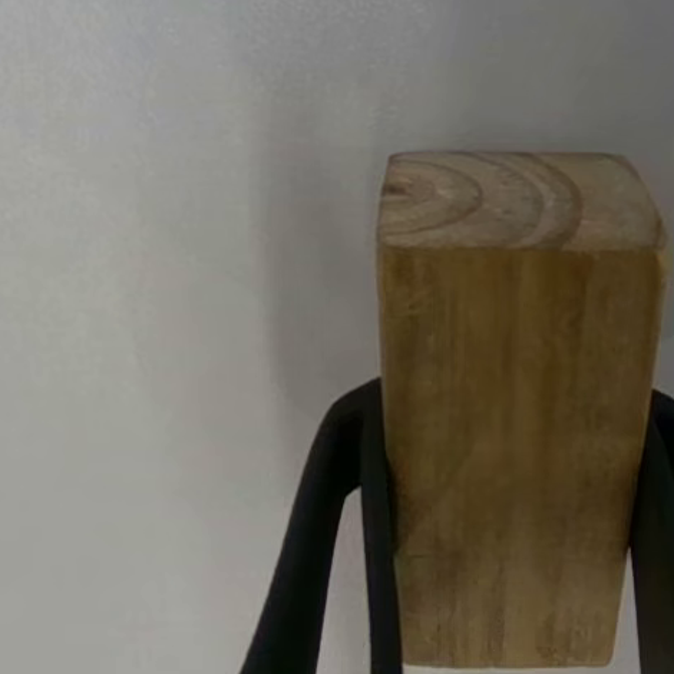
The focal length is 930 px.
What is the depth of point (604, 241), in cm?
9.2
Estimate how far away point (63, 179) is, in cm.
12.6
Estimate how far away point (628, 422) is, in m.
0.10
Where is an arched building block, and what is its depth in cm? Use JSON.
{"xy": [518, 409], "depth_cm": 10.1}
